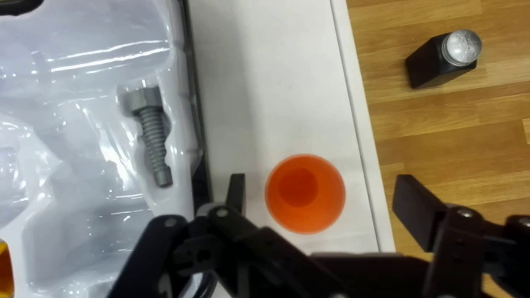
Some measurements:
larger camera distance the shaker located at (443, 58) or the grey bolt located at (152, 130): The shaker.
